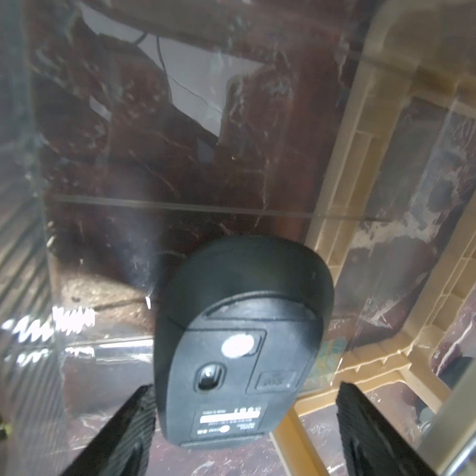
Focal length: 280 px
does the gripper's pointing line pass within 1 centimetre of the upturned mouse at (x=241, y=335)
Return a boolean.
False

